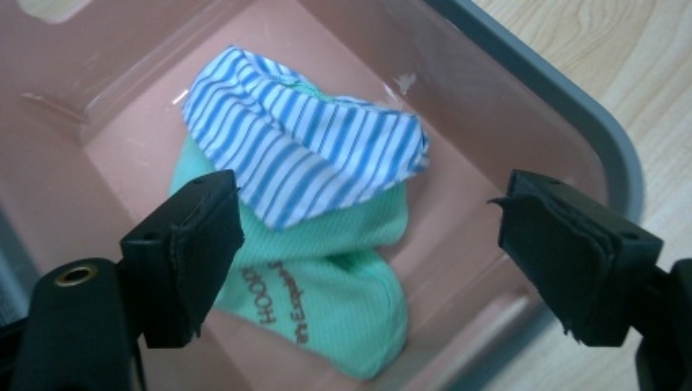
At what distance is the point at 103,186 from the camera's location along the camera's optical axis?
0.21 metres

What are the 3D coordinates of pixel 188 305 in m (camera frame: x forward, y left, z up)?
(0.073, 0.032, -0.023)

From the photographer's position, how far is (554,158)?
0.473ft

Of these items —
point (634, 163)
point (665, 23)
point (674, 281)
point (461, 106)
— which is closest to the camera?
point (674, 281)

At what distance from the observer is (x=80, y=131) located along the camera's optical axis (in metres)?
0.23

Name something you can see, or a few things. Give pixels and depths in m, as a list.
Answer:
- blue-and-white striped cloth [302, 153]: 0.169 m
- clothes [371, 245]: 0.178 m
- mint green sock [335, 300]: 0.173 m

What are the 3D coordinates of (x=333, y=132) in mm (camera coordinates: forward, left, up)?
(178, 5, 31)

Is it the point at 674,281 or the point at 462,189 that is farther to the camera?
the point at 462,189

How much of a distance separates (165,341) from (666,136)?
0.849ft

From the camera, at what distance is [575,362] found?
185 mm

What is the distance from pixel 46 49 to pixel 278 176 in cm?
15.6

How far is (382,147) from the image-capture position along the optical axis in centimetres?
17.6

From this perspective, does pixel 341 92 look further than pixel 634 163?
Yes

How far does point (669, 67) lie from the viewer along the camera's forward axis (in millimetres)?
205

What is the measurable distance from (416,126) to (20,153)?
19.6cm

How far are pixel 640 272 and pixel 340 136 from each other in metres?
0.13

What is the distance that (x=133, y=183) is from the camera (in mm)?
219

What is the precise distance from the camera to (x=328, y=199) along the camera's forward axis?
0.524 feet
